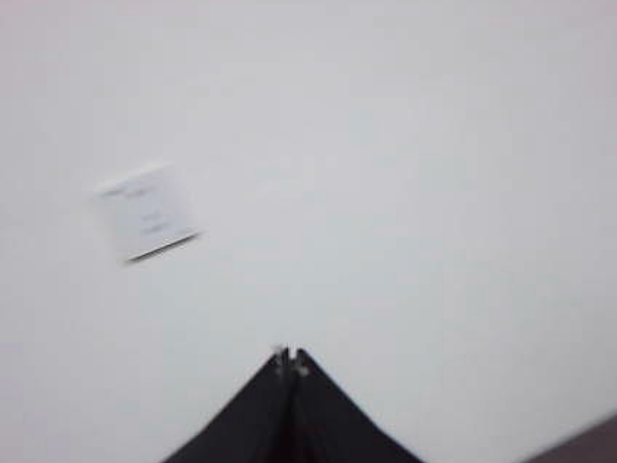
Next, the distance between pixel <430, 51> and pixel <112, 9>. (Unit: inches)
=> ~15.3 inches
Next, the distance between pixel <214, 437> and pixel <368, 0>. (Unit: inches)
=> ~31.3 inches
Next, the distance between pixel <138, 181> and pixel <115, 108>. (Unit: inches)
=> ~3.4 inches
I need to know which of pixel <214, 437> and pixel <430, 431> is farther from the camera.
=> pixel <430, 431>
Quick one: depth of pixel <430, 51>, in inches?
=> ~33.3 inches
